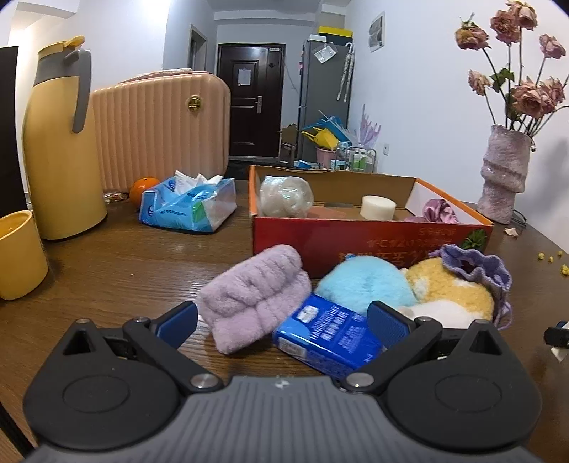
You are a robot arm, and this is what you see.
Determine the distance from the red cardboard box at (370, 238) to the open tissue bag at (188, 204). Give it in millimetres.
243 mm
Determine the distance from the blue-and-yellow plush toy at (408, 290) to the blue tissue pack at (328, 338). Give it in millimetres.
94 mm
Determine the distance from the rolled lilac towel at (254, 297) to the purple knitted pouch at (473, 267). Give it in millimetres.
194 mm
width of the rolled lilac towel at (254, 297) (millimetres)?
59 mm
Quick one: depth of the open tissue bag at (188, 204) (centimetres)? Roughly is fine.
35 cm
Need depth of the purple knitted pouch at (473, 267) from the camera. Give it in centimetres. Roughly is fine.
20 cm
